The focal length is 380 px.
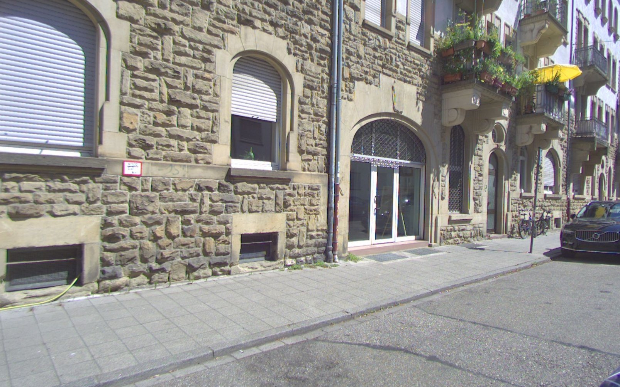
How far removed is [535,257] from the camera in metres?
10.1

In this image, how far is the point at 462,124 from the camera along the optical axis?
1240cm

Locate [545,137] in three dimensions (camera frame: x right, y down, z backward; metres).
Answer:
(9.80, -2.27, -15.92)

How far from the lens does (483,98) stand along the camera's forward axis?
1061cm

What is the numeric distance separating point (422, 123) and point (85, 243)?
27.6ft

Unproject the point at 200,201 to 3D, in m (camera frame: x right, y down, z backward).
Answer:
(-1.75, 0.13, -6.14)

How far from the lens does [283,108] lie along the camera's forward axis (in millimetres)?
7470

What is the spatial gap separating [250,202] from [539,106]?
41.4 feet

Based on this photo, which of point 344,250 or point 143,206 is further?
point 344,250

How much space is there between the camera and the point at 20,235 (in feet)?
15.1

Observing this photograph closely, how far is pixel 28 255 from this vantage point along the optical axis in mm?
4812

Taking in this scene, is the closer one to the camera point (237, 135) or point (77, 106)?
point (77, 106)

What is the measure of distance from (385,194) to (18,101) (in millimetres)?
8439

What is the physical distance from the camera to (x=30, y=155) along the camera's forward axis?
4566 millimetres

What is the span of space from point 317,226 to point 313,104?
2.39m

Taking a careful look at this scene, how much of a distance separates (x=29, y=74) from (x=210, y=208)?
2918 mm

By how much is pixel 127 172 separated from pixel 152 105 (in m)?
1.02

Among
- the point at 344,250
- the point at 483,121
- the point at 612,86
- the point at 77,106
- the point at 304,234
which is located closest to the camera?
the point at 77,106

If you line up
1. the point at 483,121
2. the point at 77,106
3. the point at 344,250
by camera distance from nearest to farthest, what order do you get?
the point at 77,106
the point at 344,250
the point at 483,121

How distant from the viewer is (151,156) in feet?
18.5

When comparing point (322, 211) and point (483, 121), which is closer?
point (322, 211)

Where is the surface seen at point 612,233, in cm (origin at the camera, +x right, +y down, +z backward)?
(778, 98, -988)

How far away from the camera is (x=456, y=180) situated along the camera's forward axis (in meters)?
12.4
